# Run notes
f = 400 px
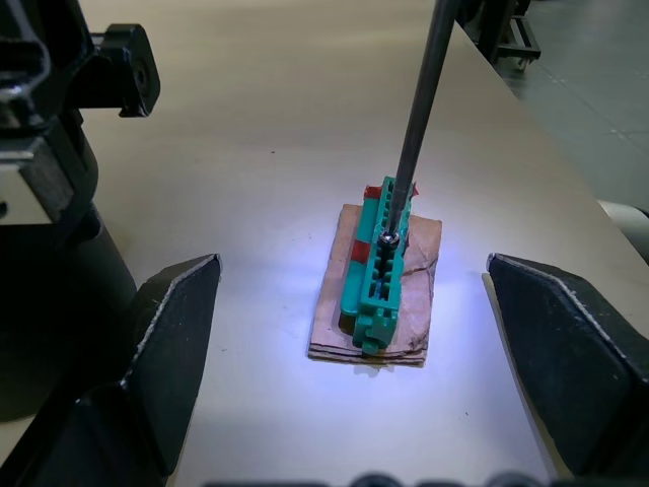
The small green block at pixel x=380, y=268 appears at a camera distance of 96 mm.
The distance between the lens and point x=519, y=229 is 122 mm.
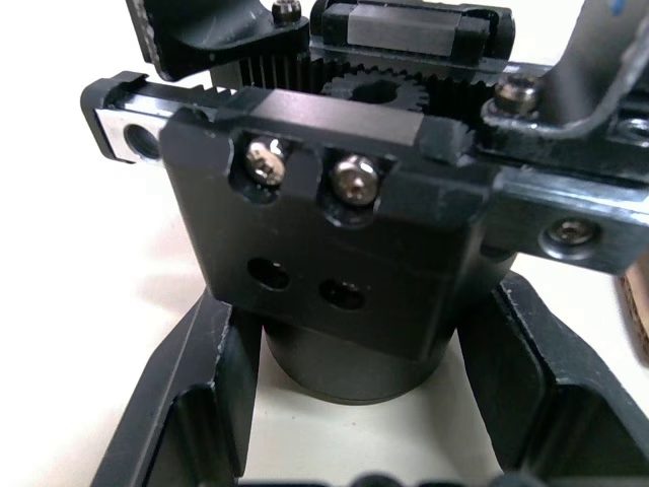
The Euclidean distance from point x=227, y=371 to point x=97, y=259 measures 71 mm.
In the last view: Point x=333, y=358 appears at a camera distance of 73 mm.
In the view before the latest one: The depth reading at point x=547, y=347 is 76 mm.
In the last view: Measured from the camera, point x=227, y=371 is 64 mm away.
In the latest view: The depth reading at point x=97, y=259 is 113 mm.
